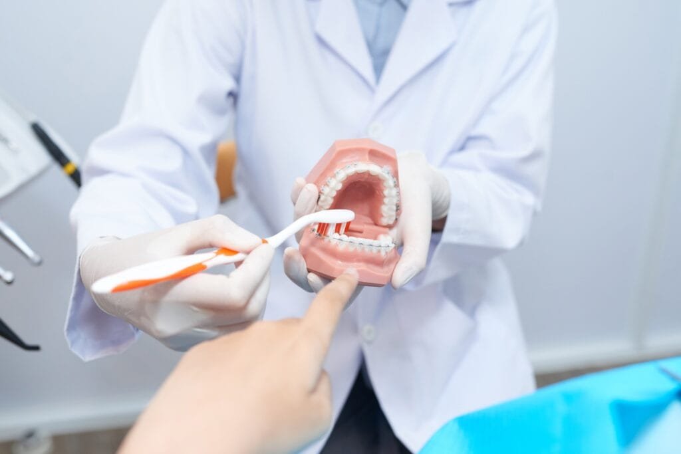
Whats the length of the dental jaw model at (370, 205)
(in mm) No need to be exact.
102
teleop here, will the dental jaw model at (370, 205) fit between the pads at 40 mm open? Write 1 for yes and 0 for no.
0
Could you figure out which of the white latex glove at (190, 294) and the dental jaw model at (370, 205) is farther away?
dental jaw model
